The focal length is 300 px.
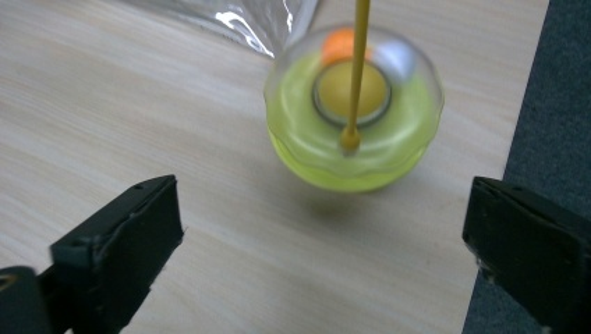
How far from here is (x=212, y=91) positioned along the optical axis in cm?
20.8

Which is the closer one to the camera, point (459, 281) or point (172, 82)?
point (459, 281)

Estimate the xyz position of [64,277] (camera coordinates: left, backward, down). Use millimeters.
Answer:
(44, -58, 21)

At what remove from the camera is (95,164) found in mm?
198

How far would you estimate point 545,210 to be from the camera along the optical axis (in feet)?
0.221

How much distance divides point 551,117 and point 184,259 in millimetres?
1055

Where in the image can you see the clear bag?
(229, 21)

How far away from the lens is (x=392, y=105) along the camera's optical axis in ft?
0.519

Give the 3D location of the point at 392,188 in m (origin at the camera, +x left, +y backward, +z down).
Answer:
(-0.060, -0.187, 0.014)

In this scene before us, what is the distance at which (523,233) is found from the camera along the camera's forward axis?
2.74 inches

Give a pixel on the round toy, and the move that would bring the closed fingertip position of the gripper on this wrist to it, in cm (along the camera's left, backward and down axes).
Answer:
(372, 92), offset (-3.2, -4.6, -4.5)

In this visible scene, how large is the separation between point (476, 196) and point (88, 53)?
0.260 meters

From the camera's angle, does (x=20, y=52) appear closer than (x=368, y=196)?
No

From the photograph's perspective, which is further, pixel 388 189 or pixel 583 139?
pixel 583 139

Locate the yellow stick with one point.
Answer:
(361,42)

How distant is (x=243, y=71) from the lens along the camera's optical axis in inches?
8.32

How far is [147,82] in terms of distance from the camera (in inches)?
8.35

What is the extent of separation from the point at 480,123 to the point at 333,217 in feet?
0.374

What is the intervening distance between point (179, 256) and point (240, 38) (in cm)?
15.3

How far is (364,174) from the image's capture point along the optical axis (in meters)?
0.161
